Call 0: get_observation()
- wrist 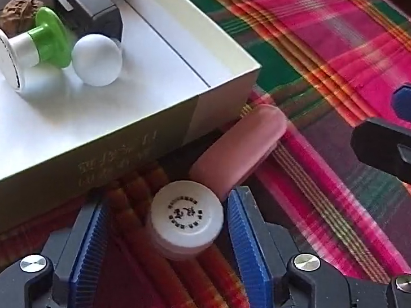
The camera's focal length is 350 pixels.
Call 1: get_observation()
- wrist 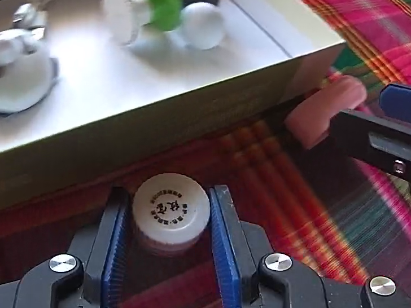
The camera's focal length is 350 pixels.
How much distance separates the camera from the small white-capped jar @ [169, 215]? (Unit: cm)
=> 11.1 cm.
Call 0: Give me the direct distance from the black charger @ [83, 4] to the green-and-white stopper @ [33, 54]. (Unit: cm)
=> 4.2 cm.
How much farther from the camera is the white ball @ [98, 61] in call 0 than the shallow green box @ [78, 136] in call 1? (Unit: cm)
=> 5.3 cm.
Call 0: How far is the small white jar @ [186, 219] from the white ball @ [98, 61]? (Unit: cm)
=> 8.5 cm.
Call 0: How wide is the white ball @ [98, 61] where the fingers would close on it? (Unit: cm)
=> 2.5 cm.
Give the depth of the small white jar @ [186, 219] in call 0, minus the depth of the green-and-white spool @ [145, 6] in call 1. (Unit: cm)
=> -5.7 cm.
